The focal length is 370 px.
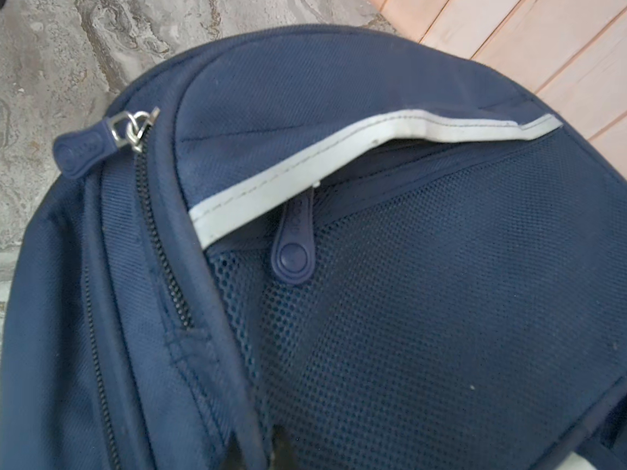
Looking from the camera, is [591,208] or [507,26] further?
[507,26]

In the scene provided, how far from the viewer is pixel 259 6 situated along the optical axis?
39.6 cm

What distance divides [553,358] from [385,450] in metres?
0.082

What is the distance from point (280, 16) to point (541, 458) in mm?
413

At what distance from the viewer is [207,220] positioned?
84 millimetres

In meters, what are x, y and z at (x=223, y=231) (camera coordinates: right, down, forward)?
(-0.022, -0.001, 0.085)

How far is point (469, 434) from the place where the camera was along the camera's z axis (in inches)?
4.64

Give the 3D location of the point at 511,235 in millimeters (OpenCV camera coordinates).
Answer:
(79, 0, 164)

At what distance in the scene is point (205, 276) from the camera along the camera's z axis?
3.24 inches

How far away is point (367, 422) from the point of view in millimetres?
102

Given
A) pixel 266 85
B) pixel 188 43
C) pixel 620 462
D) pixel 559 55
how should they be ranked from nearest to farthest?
1. pixel 266 85
2. pixel 620 462
3. pixel 188 43
4. pixel 559 55

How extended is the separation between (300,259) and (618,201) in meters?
0.185

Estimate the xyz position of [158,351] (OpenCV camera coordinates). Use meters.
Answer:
(-0.041, 0.029, 0.091)

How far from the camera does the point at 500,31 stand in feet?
1.450

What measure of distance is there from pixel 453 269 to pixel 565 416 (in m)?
0.058

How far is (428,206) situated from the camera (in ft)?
0.480

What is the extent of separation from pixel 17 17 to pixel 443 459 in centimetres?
39.8

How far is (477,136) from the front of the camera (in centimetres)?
17.3

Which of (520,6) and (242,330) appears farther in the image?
(520,6)

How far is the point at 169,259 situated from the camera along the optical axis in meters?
0.085

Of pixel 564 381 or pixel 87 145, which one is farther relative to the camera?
pixel 564 381

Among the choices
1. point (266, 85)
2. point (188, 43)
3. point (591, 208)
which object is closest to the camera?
point (266, 85)

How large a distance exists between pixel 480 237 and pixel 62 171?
0.154 meters
